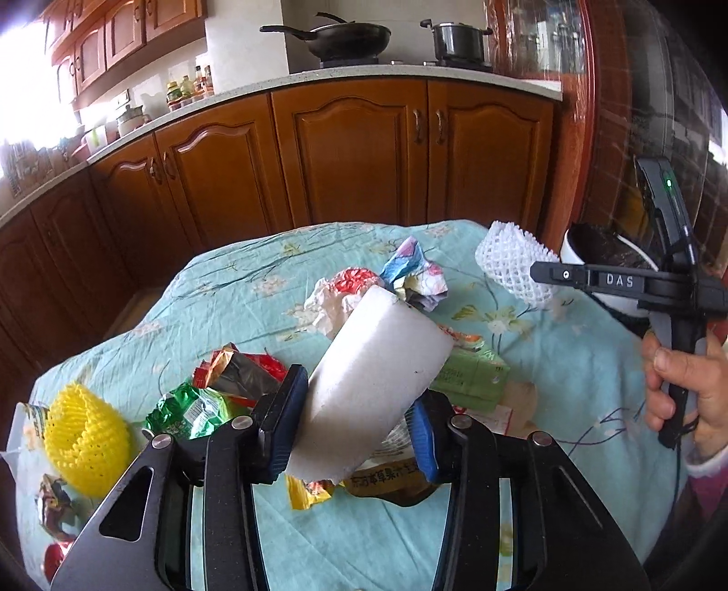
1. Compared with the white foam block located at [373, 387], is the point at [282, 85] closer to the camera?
no
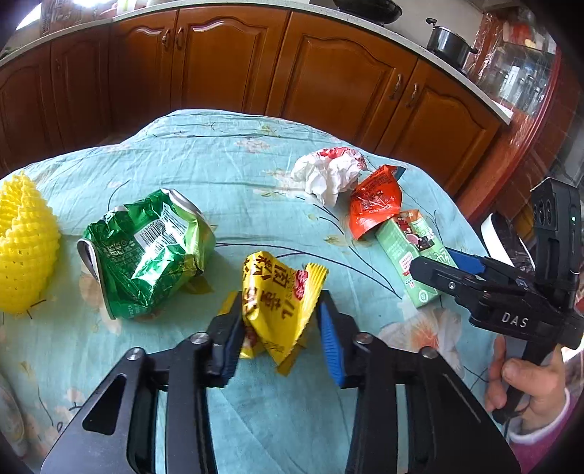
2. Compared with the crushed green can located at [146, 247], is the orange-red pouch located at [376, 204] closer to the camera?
no
